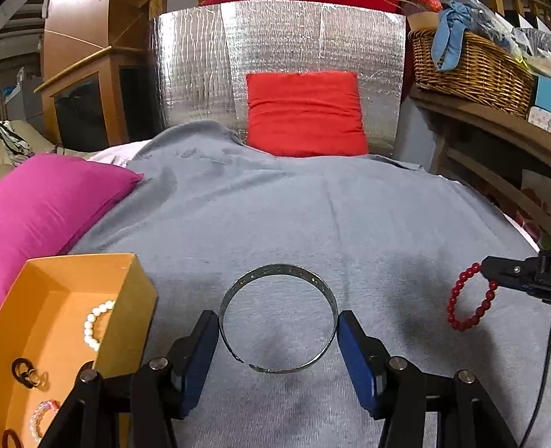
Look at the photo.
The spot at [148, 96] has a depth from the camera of 852 millimetres.
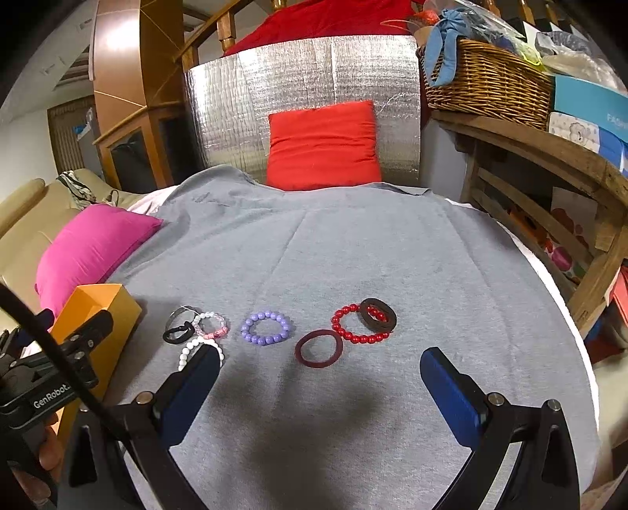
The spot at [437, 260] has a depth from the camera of 355 millimetres.
